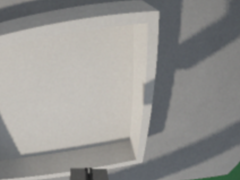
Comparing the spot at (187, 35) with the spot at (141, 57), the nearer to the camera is the spot at (141, 57).
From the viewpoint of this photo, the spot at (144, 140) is 7.9 in away.
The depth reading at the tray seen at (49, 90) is 6.7 in.
